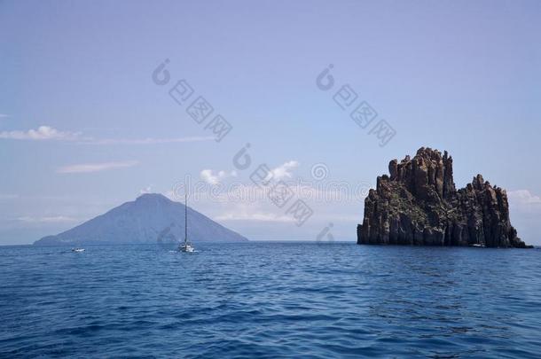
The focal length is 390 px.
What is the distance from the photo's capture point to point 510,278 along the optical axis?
140 ft

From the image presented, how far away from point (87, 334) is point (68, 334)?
919mm

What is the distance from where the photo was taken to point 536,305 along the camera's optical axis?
2667cm

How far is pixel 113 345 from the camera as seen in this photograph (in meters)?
17.1

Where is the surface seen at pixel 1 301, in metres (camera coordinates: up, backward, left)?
(-8.99, -28.83, 19.77)

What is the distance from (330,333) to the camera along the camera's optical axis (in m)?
19.0

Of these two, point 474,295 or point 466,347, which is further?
point 474,295

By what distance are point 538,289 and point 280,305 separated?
24.5 m

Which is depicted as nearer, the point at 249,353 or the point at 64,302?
the point at 249,353

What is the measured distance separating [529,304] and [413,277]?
1499 cm

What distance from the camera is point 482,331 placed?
63.6ft

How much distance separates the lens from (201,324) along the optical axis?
20.9m

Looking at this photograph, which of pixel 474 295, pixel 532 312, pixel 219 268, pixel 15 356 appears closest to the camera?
pixel 15 356

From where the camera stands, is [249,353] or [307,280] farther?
[307,280]

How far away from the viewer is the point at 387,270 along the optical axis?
4897 centimetres

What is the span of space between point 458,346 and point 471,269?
42.3 m

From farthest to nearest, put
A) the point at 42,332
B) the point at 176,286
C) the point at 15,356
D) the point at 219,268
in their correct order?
the point at 219,268 > the point at 176,286 > the point at 42,332 > the point at 15,356

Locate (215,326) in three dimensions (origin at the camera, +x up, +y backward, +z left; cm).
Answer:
(-771, -2056, 290)

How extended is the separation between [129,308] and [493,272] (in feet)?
146

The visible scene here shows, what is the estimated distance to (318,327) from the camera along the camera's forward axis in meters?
20.2

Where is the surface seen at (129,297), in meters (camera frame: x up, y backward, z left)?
(-9.07, -30.19, 10.88)

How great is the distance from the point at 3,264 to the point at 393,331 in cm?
7918

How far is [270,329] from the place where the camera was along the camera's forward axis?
1997 centimetres
